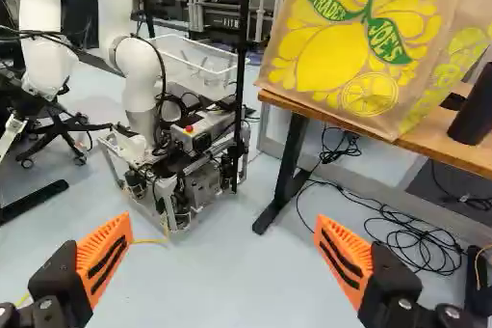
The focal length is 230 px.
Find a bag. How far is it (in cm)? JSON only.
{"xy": [344, 39], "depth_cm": 57.9}
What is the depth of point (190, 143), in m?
0.901
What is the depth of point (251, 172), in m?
1.494
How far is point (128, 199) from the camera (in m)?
1.323
